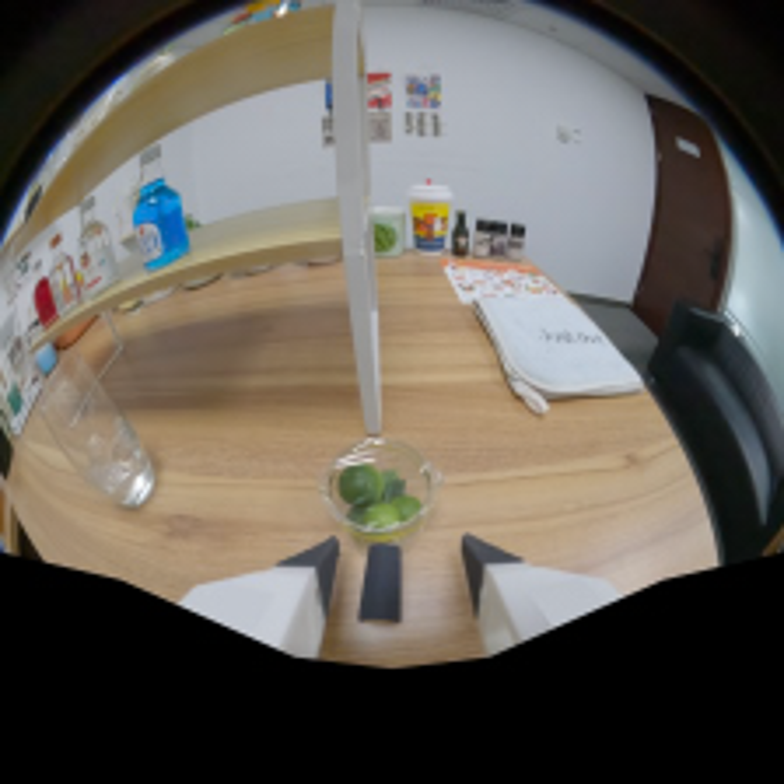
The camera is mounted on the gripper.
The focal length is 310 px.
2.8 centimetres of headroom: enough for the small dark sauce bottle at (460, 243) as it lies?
Nope.
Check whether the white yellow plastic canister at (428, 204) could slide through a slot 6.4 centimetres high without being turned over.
Nope.
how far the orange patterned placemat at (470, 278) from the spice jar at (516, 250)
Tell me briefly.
About 17.4 centimetres.
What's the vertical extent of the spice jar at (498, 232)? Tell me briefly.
It stands 7.3 centimetres high.
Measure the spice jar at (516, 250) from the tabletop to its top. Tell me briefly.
I'd say 7.7 centimetres.
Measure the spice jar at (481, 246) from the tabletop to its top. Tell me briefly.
I'd say 7.5 centimetres.
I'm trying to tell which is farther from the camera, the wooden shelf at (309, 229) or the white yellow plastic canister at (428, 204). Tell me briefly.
The white yellow plastic canister is farther.
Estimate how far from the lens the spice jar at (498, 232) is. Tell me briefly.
The camera is 52.9 centimetres from the spice jar at (498, 232).
